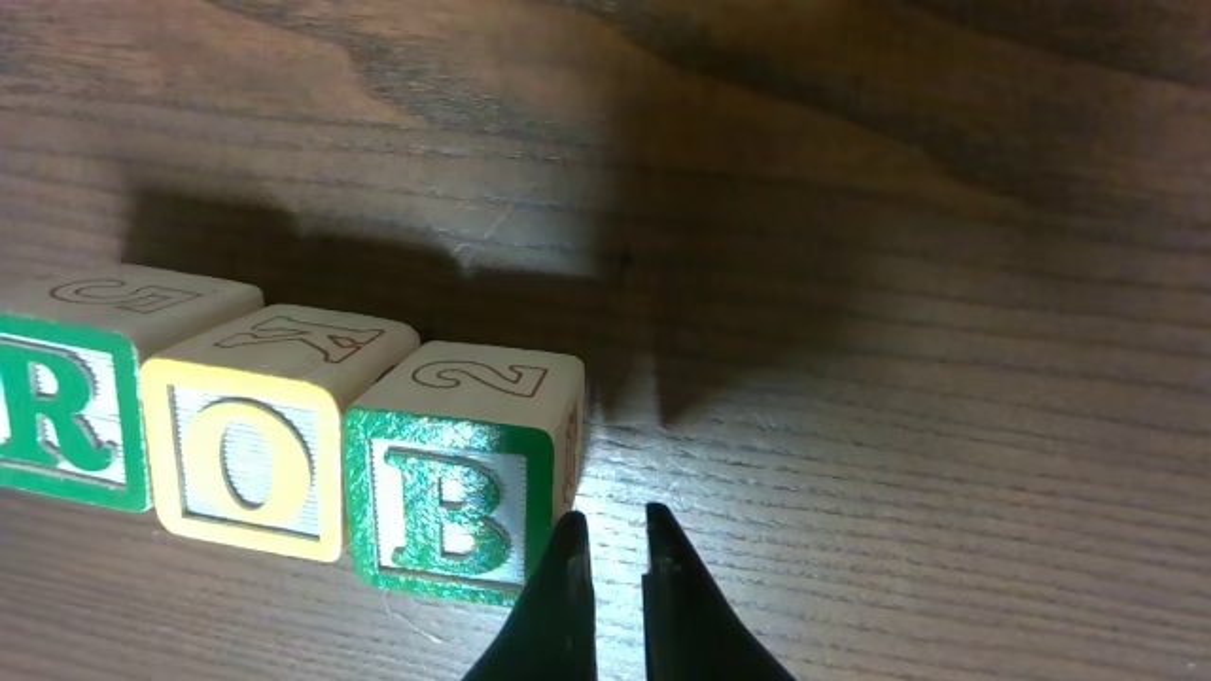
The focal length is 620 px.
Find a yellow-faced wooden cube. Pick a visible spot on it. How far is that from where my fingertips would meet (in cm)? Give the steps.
Where the fingertips would meet: pixel (598, 563), depth ≈ 9.5 cm
Yellow-faced wooden cube: pixel (250, 388), depth ≈ 8.5 cm
Forward = object depth - fingertip depth = 8.5 - 9.5 = -1.0 cm
Right of the fingertips ≈ -4.9 cm
Down from the fingertips ≈ -2.8 cm
Straight-line distance = √(forward² + right² + down²) = √((-1.0)² + (-4.9)² + (-2.8)²) = 5.7 cm
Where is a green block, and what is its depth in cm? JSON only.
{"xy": [72, 453], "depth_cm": 9.2}
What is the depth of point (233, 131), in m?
0.11
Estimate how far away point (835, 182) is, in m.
0.10
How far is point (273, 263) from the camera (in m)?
0.11
